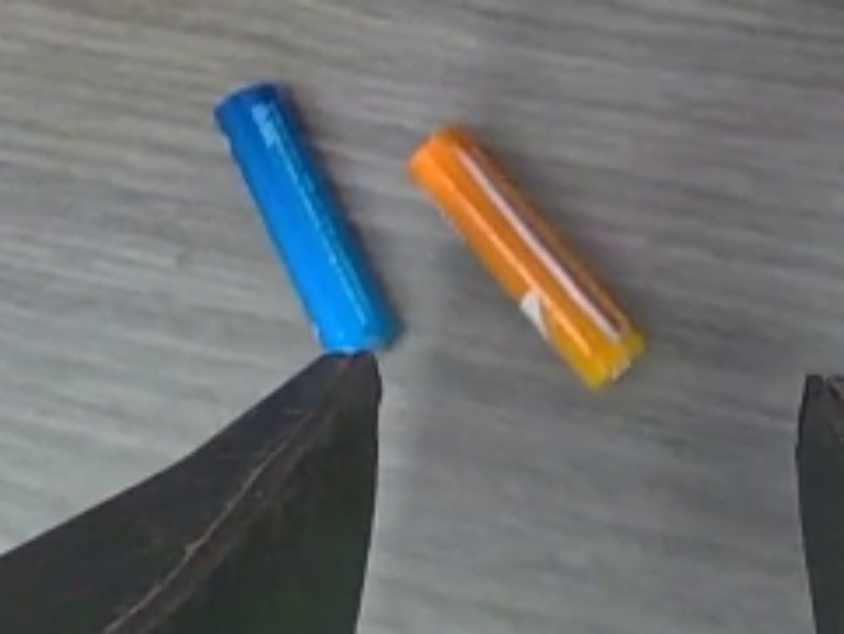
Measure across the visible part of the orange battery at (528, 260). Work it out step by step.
Real size: about 4.2 cm
Opposite edges: (427, 142), (623, 371)
Size in pixels = sqrt((623 - 427)^2 + (371 - 142)^2) = 301 px
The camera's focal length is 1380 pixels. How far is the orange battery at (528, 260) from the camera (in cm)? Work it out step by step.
Distance = focal length * real size / size in pixels = 1380 * 4.2 / 301 = 19.3 cm
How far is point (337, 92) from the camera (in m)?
0.204
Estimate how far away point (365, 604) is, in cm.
20.0
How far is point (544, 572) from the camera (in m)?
0.197
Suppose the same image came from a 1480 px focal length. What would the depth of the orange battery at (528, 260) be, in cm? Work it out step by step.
Distance = focal length * real size / size in pixels = 1480 * 4.2 / 301 = 20.7 cm
